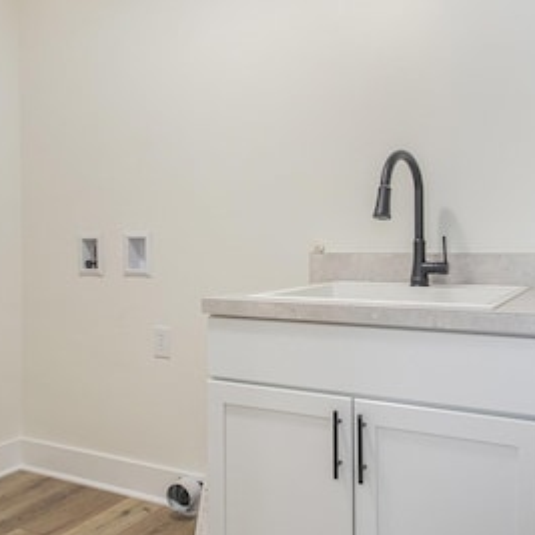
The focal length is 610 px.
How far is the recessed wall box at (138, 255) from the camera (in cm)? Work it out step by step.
Endpoints: (136, 234), (136, 276)
Actual size ~ 16.7 cm
Size in the image = 276 - 234 = 42 px
Distance from the camera = focal length * actual size / size in the image = 610 * 16.7 / 42 = 242.5 cm
